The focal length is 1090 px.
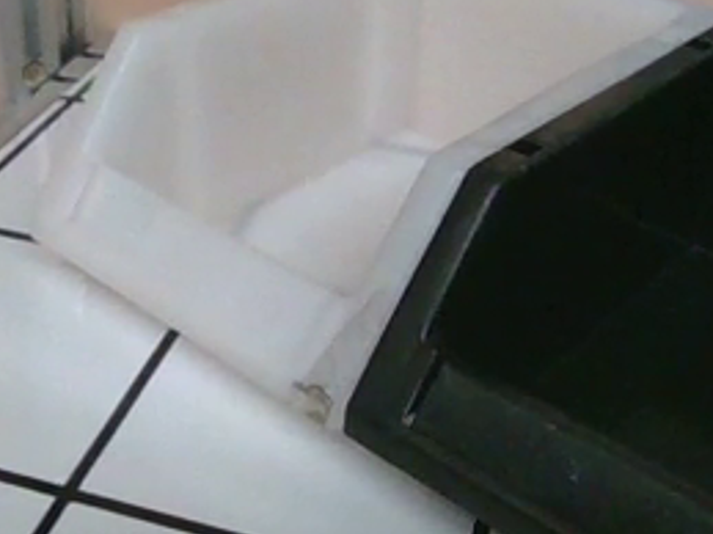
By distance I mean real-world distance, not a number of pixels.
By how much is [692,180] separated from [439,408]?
142 millimetres

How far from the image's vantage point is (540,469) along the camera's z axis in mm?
231

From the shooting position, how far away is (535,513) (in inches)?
9.09

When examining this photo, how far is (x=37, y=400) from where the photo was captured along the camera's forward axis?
292 millimetres

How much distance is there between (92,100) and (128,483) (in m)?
0.11

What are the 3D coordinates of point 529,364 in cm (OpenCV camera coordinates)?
(4.7, 2.7, 30.2)

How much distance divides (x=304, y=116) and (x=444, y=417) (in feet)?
0.55

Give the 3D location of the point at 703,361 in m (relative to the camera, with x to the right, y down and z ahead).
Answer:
(0.100, 0.028, 0.322)

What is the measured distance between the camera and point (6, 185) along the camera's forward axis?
38.5cm

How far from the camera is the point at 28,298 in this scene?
1.084 feet

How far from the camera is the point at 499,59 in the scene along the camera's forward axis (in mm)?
394

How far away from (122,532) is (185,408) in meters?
0.04

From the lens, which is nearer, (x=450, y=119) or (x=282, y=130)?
(x=282, y=130)

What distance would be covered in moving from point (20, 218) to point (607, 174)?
198 millimetres

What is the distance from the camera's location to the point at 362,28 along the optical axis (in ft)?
1.27

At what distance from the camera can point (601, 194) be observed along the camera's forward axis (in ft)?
0.96

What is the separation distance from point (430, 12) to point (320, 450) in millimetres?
189

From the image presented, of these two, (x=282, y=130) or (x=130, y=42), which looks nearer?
(x=130, y=42)

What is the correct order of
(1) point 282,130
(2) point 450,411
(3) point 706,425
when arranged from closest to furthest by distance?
(2) point 450,411 < (3) point 706,425 < (1) point 282,130

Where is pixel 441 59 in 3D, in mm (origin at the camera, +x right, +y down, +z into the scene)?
(31, -77, 410)

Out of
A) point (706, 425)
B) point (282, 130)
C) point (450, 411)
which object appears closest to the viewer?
point (450, 411)

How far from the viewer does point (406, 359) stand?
0.810ft
